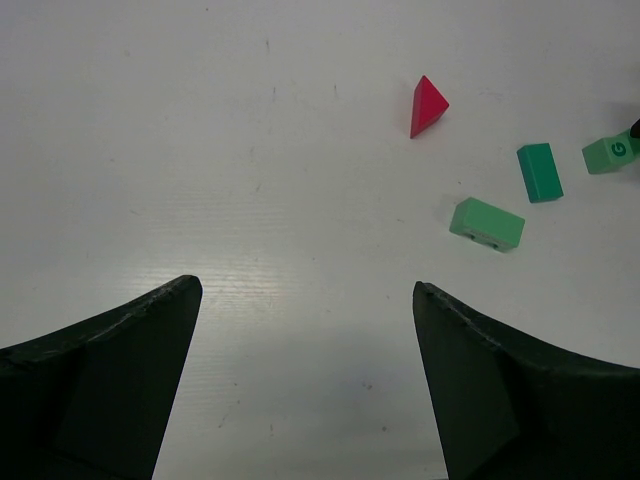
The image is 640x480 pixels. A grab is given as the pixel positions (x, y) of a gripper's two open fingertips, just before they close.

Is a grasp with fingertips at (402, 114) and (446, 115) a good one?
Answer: Yes

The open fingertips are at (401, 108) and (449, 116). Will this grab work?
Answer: Yes

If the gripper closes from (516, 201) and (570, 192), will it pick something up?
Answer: Yes

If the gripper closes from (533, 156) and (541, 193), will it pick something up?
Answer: No

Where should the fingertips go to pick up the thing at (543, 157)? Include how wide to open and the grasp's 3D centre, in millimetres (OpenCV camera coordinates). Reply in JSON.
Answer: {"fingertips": [[532, 141], [542, 208]], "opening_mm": 75, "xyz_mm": [230, -73, 412]}

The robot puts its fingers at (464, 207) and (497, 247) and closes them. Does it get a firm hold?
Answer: No

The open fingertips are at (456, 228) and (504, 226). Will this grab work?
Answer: No

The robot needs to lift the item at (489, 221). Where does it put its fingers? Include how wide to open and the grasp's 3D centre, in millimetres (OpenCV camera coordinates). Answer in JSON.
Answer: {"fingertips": [[451, 197], [513, 253]], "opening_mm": 83, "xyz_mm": [162, -18, 390]}

